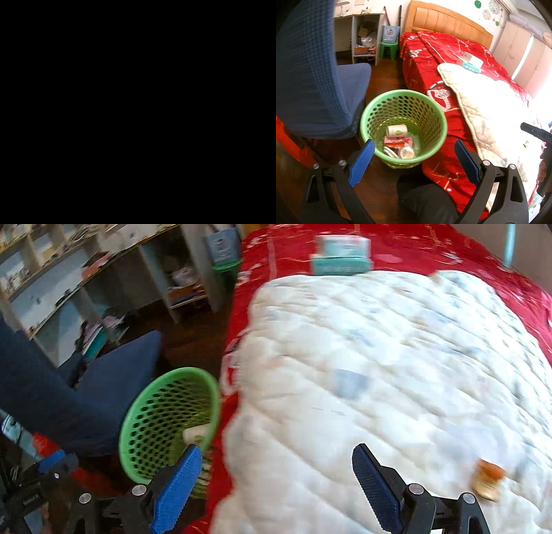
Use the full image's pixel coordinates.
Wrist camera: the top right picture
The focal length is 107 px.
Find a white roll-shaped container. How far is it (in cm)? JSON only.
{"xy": [396, 131], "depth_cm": 46.0}
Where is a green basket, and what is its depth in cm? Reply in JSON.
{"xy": [432, 110], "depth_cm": 39.2}
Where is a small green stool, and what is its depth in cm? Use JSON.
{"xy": [389, 45], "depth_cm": 131.3}
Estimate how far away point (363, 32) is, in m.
1.016
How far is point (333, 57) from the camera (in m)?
0.115
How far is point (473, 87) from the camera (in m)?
0.370
